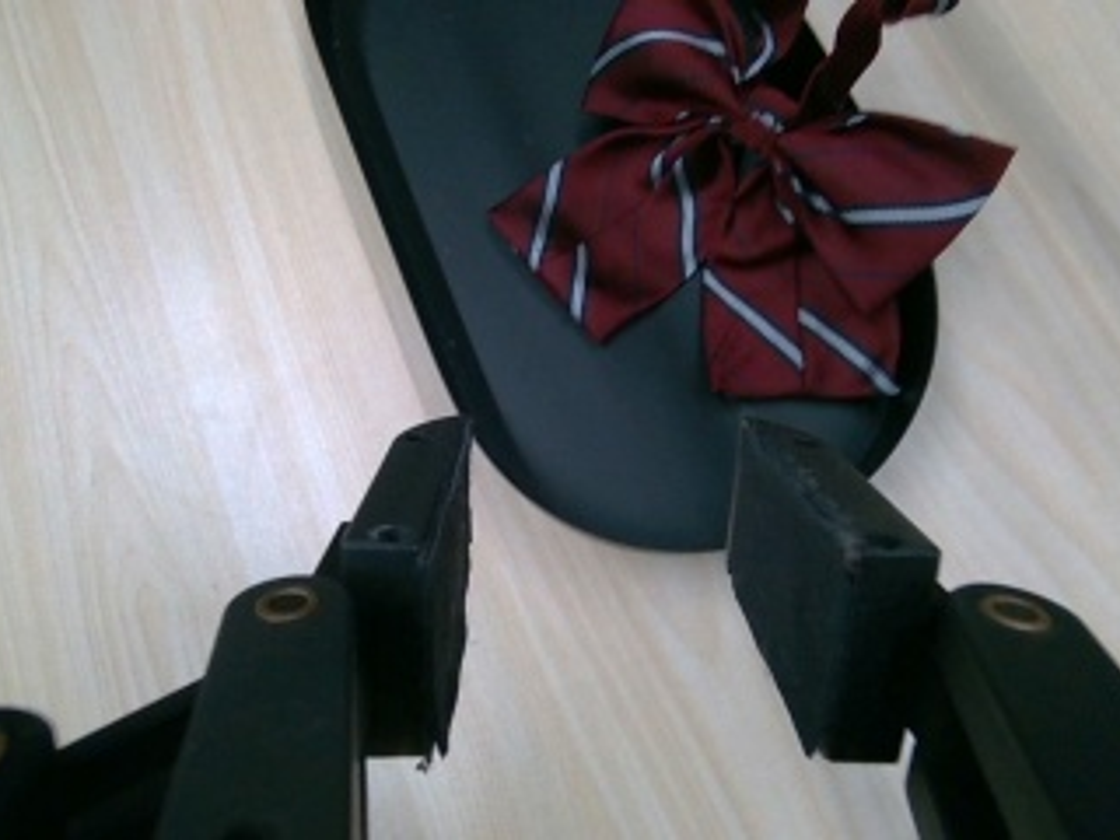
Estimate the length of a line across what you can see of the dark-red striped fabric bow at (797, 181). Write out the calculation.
Physical size ≈ 12.5 cm
Endpoints: (590, 80), (939, 250)
Size in the image = √((939 - 590)² + (250 - 80)²) = 388 px
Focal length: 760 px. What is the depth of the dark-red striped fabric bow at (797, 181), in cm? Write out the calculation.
Distance = focal length × physical size / size in the image = 760 × 12.5 / 388 = 24.5 cm
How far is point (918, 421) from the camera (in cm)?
25.0
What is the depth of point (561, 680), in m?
0.241
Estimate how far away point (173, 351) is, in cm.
27.5
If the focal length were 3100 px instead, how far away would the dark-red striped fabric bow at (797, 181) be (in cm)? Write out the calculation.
Distance = focal length × physical size / size in the image = 3100 × 12.5 / 388 = 99.9 cm
